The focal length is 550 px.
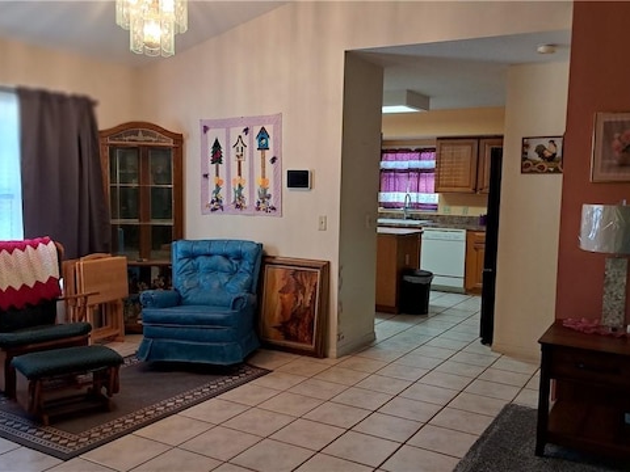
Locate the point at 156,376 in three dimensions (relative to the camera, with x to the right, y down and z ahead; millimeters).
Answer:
(-1122, 1003, 3970)

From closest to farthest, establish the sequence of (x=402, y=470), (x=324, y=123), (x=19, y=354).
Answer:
1. (x=402, y=470)
2. (x=19, y=354)
3. (x=324, y=123)

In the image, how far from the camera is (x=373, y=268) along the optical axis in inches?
196

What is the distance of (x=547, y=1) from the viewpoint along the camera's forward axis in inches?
139

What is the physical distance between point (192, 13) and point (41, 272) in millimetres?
2305

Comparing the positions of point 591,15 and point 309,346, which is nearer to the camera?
point 591,15

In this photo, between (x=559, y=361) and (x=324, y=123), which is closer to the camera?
(x=559, y=361)

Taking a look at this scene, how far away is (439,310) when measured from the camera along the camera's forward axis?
6337 mm

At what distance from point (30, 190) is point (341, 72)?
2621 millimetres

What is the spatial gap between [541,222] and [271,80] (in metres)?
2.50

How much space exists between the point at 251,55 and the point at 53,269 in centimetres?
232

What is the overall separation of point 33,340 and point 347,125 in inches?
106

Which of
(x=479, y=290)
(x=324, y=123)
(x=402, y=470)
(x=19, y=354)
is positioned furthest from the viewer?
(x=479, y=290)

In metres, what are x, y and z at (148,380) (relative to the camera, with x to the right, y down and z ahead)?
(-1.15, 1.01, 3.89)

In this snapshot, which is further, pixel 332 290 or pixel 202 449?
pixel 332 290

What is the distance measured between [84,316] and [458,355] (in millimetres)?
3054

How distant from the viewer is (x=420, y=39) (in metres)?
3.97

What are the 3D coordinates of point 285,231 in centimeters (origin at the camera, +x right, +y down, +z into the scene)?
(-25, -4, 467)

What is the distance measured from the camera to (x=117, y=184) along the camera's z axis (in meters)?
5.13

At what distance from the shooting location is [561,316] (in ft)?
10.8

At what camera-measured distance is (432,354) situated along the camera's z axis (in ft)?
15.1

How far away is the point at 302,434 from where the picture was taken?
3.06m

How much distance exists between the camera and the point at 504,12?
12.0 ft
